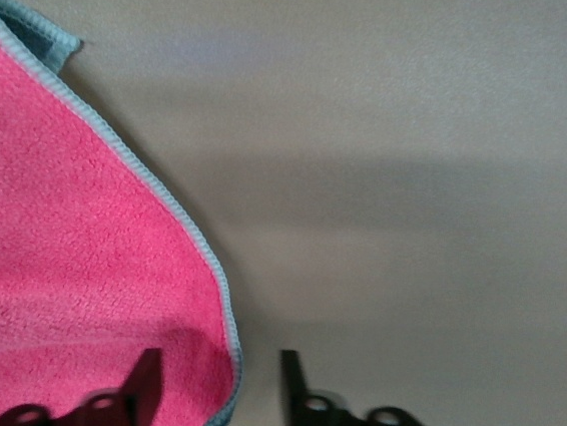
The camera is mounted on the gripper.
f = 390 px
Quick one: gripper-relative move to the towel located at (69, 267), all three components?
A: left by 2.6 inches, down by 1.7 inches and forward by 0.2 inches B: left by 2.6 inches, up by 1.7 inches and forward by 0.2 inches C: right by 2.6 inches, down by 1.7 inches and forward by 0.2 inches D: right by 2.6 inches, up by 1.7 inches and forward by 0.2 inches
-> B
